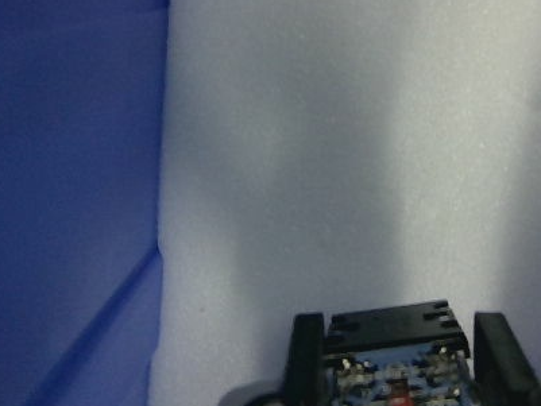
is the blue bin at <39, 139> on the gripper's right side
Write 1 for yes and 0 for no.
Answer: 0
